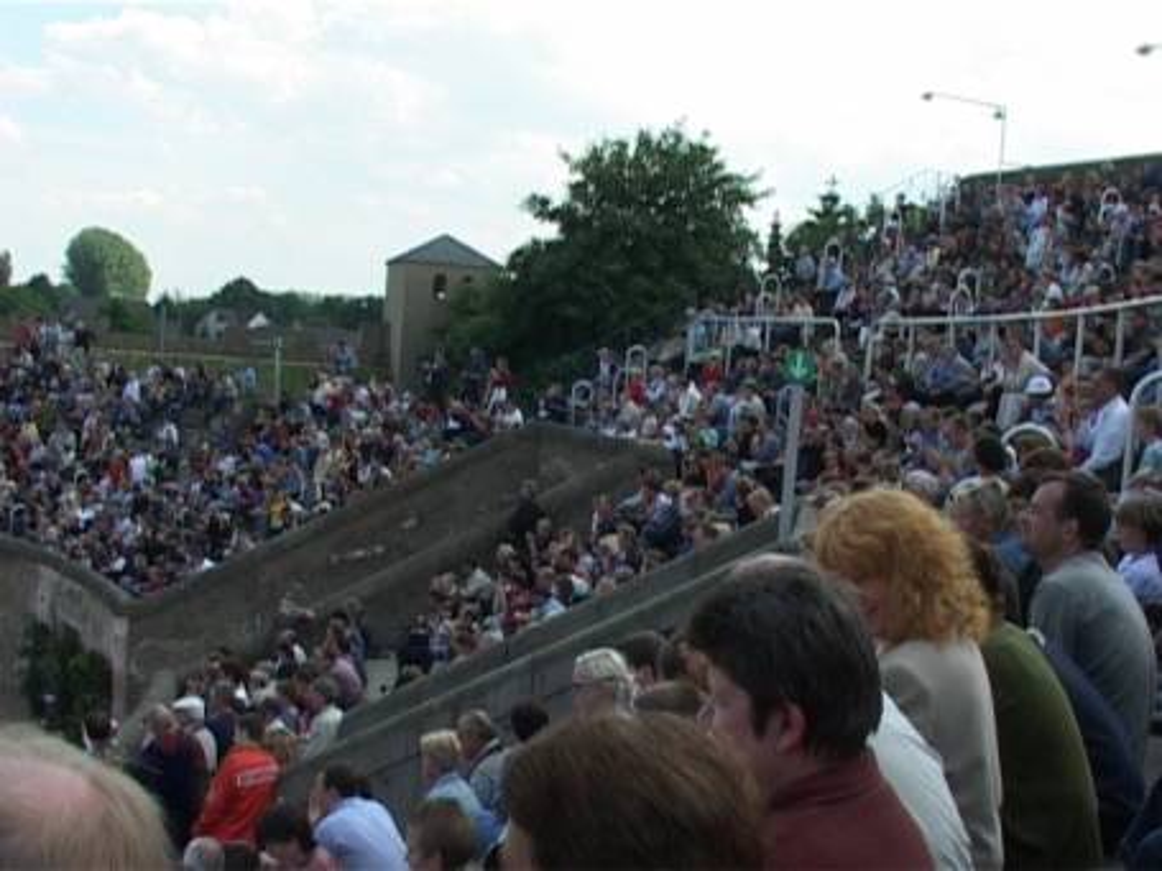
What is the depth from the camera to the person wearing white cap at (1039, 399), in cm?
1288.7
